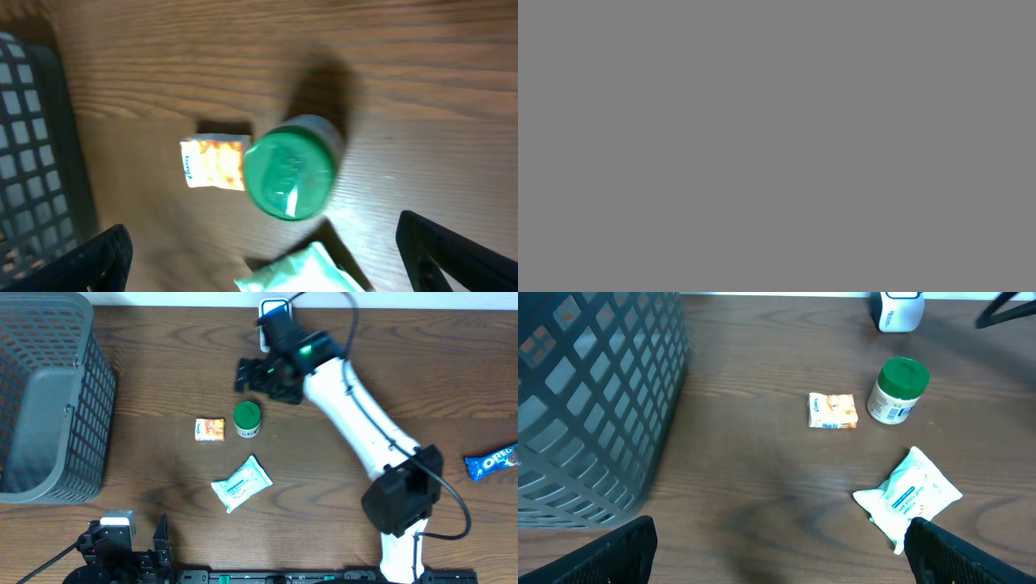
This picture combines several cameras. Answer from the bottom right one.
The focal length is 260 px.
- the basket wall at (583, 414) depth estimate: 19.6 centimetres.
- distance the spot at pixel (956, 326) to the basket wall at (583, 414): 71.4 centimetres.
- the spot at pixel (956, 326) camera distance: 58.7 centimetres.
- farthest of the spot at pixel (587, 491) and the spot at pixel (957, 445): The spot at pixel (957, 445).
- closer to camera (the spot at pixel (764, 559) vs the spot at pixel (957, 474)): The spot at pixel (764, 559).
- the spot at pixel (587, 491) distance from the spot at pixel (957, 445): 47.7 centimetres.
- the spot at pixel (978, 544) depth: 31.9 centimetres.
